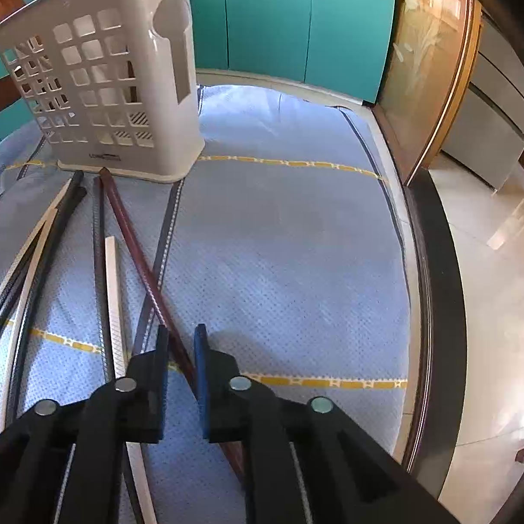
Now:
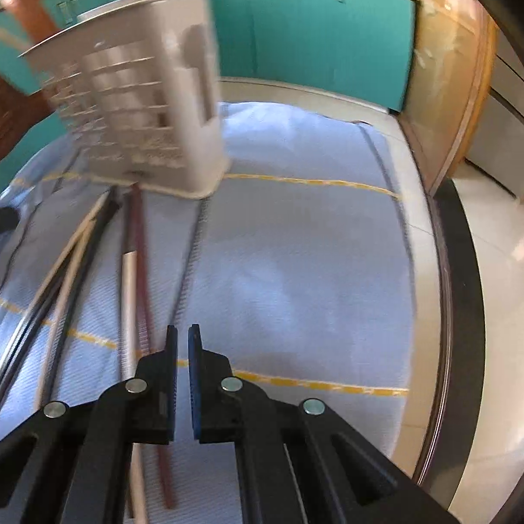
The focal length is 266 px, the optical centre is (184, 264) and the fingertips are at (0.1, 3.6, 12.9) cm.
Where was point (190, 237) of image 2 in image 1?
[165, 224]
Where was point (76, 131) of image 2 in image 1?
[40, 113]
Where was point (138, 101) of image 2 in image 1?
[105, 75]
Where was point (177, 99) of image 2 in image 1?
[148, 73]
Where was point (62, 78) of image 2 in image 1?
[26, 55]
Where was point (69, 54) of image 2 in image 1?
[34, 30]
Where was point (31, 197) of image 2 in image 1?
out of view
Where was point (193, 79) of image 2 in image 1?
[167, 50]
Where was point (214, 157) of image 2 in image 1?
[188, 138]
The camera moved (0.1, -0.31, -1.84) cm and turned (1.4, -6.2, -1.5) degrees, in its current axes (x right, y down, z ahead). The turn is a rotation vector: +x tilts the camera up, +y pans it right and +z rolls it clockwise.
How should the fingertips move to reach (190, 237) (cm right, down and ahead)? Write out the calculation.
Match in image 1: (165, 224)
Lens distortion: small
With the camera's turn undone = (165, 224) rotated by (-1.4, 6.2, 1.5) degrees = (195, 231)
Disparity in y = 231 − 237 = -6 px, too small to triangulate
Depth ≈ 19.0 cm
Right of the camera = (x − centre x) × depth ÷ focal length = (190 − 184) × 19.0 ÷ 266 = 0.4 cm
Down from the camera = (y − centre y) × depth ÷ focal length = (237 − 264) × 19.0 ÷ 266 = -1.9 cm
From the fingertips = (right, down, depth) − fingertips = (0.4, -1.9, 19.0) − (0.1, 3.6, 12.9) = (0.3, -5.5, 6.1) cm
Would the fingertips close on that exact spot? no
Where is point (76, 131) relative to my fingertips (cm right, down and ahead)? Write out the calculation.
Match in image 1: (40, 113)
Lens distortion: too large to triangulate
Depth ≈ 20.0 cm
Right of the camera ≈ -9.6 cm
Down from the camera ≈ -11.8 cm
From the fingertips = (right, down, depth) − fingertips = (-9.6, -11.8, 20.0) − (0.1, 3.6, 12.9) = (-9.7, -15.4, 7.1) cm
Would the fingertips close on that exact spot? no
